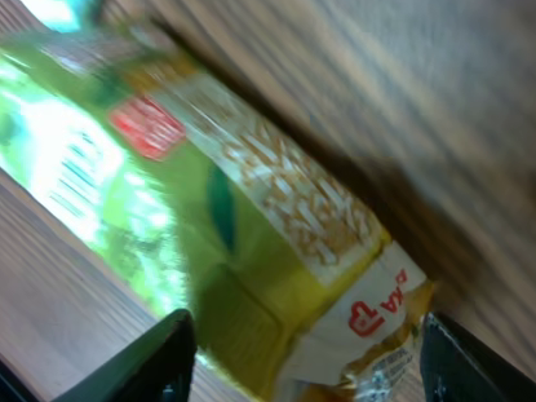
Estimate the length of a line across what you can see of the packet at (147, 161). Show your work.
Real size ≈ 13.6 cm
Opposite edges: (7, 38), (397, 381)
Apparent size = √((397 − 7)² + (381 − 38)²) = 519 px
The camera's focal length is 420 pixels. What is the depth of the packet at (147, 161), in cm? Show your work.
Distance = focal length × real size / apparent size = 420 × 13.6 / 519 = 11.0 cm
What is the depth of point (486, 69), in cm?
10.3
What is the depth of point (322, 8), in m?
0.114
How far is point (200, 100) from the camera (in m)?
0.119
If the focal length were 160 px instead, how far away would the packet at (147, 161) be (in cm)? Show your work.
Distance = focal length × real size / apparent size = 160 × 13.6 / 519 = 4.2 cm
